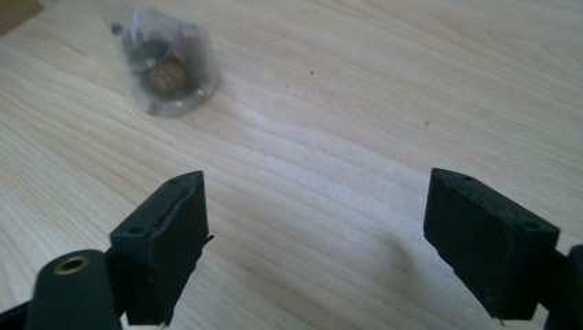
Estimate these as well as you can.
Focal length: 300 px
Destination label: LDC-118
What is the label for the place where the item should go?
The destination label is LDC-118.
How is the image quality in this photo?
The picture is rather soft and grainy, with dull lighting.
Which object has the greater depth, pixel [189, 116] or pixel [461, 204]?
pixel [189, 116]
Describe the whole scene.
Two dark gripper fingers reach in from the lower left and lower right over a pale wood-grain surface. Near the top left is a translucent, cup-like container with dark items visible in or through it. The rest of the surface is mostly bare, apart from a few tiny specks.
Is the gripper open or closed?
It is open.
Compared with pixel [327, 175], is pixel [393, 303] closer to the camera? Return a boolean.
True
